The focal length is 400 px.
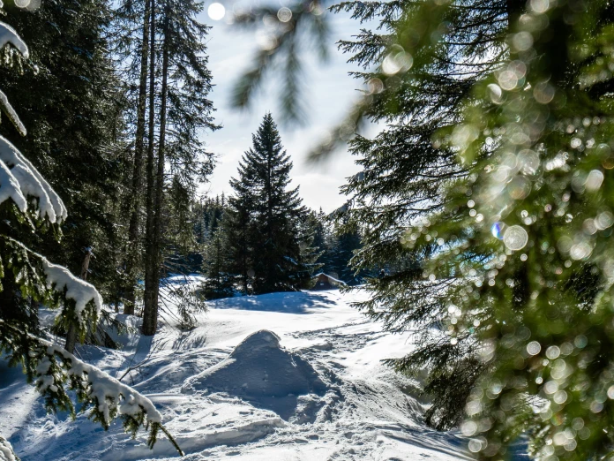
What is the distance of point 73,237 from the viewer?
26.6ft

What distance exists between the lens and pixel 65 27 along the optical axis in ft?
26.0

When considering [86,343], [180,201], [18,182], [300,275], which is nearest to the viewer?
[18,182]

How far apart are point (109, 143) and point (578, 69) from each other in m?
10.9

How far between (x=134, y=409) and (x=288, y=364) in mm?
4163

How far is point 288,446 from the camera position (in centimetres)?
410

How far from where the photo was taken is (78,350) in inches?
329

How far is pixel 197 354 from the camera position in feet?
26.1

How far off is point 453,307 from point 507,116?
932 millimetres

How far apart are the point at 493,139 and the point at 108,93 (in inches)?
417

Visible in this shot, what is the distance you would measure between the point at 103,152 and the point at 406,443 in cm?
865

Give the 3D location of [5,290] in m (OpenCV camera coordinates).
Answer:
(-4.85, 0.97, 6.60)

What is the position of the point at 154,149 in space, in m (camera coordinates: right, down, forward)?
(-4.49, -2.39, 12.05)

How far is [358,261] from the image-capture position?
657 cm

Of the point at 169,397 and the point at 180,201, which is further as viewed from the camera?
the point at 180,201

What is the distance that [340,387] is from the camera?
628cm

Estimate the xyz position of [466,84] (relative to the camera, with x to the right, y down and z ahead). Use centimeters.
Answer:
(213, -195, 536)

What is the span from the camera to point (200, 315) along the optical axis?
1388cm

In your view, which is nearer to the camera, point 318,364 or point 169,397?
point 169,397

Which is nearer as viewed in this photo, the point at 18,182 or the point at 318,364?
the point at 18,182

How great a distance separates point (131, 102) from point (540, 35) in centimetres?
1231

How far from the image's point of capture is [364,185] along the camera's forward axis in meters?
6.64

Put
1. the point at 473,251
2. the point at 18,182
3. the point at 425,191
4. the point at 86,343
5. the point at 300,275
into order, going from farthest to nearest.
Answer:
1. the point at 300,275
2. the point at 86,343
3. the point at 425,191
4. the point at 18,182
5. the point at 473,251
